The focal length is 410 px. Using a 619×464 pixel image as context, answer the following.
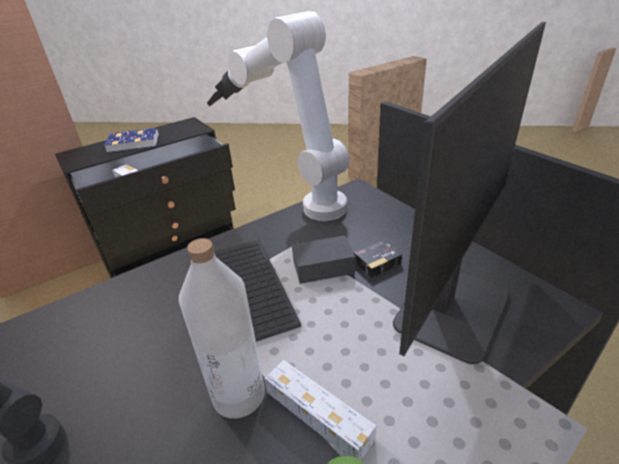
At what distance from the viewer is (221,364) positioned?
1.890 feet

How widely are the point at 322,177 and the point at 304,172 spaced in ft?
0.21

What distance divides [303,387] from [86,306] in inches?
20.74

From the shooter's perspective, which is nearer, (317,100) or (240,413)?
(240,413)

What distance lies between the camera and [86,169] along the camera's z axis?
1.65 meters

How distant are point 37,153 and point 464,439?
73.86 inches

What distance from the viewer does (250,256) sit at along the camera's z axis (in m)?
0.96

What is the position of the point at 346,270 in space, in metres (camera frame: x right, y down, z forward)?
(0.082, 0.084, 0.905)

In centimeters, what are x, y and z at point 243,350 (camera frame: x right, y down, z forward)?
(-9.3, 16.7, 58.1)

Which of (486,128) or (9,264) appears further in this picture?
(9,264)

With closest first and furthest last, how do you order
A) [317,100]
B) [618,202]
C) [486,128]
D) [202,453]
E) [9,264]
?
[486,128] < [202,453] < [618,202] < [317,100] < [9,264]

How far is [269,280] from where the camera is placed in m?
0.89

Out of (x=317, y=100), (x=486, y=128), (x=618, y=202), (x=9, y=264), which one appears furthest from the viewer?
(x=9, y=264)

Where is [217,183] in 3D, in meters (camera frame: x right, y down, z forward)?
(-0.400, -0.211, 1.783)

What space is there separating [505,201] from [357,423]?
655 millimetres

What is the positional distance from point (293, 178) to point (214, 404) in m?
2.15

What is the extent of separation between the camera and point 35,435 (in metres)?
0.59

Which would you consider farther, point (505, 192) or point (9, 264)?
point (9, 264)

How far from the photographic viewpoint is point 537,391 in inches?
44.06

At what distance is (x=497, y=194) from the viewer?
836 millimetres

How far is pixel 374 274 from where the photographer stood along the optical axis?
35.53 inches

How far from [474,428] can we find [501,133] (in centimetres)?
46.1

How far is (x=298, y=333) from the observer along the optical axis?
30.96 inches
